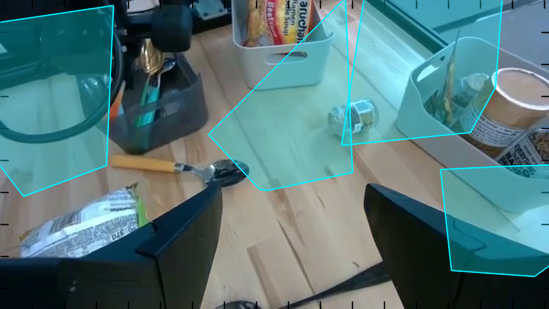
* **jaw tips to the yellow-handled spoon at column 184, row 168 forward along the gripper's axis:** 22.5 cm
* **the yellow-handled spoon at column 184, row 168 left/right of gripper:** left
